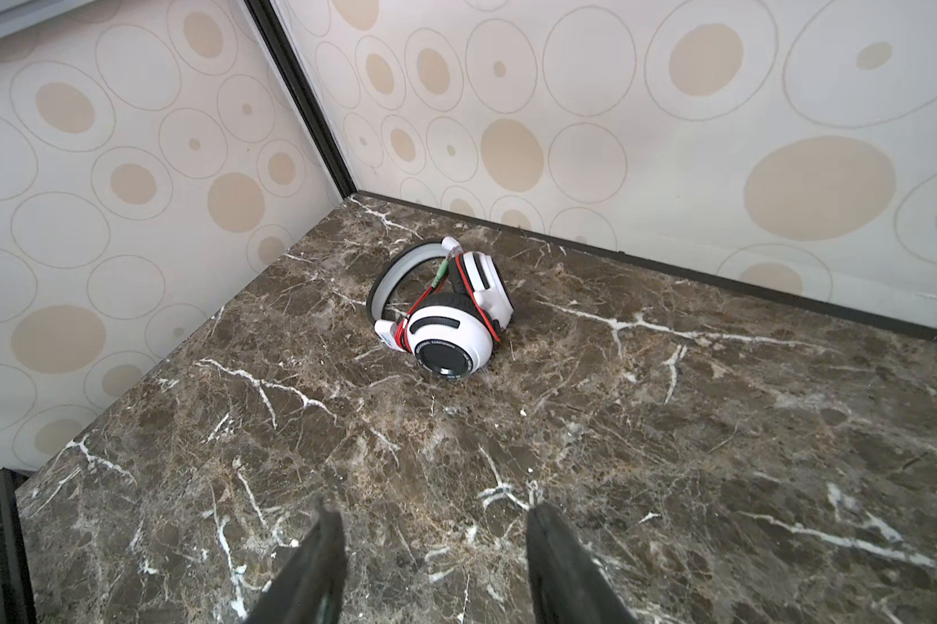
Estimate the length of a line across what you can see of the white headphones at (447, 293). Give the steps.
Real span ≈ 12.8 cm
Endpoints: (412, 353), (473, 251)
Span in the image = sqrt((473 - 412)^2 + (353 - 251)^2) = 119 px
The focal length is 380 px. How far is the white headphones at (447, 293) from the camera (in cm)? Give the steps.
Distance from the camera = focal length * real span / span in the image = 380 * 12.8 / 119 = 40.9 cm
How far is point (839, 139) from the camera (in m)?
0.329
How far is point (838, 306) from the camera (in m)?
0.400
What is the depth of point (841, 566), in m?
0.270
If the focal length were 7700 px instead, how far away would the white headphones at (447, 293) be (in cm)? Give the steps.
Distance from the camera = focal length * real span / span in the image = 7700 * 12.8 / 119 = 828.2 cm
